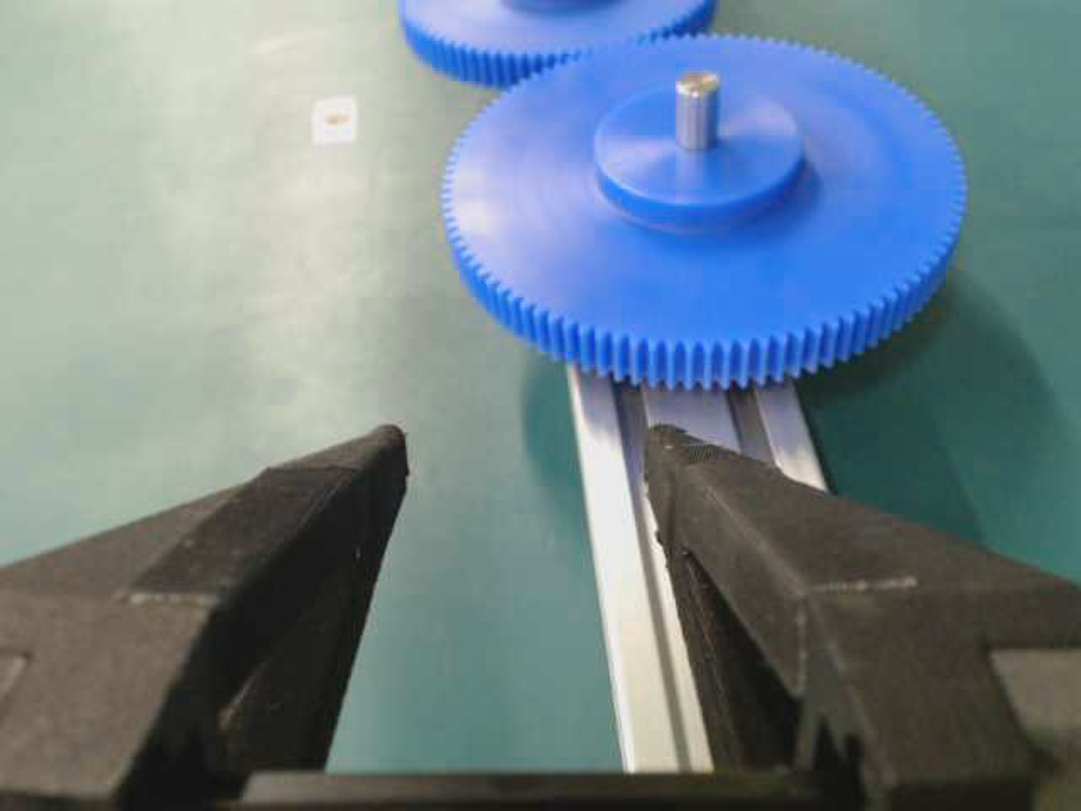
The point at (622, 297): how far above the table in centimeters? Approximately 5.3cm
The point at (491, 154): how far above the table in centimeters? Approximately 5.5cm
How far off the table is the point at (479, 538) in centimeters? Approximately 0.0cm
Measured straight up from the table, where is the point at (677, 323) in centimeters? Approximately 5.2cm
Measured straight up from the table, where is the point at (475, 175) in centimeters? Approximately 5.5cm
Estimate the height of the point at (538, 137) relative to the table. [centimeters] Approximately 5.5cm
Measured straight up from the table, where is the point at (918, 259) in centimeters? Approximately 5.3cm
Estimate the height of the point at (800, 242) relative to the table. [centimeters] Approximately 5.3cm
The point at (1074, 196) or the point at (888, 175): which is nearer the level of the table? The point at (1074, 196)
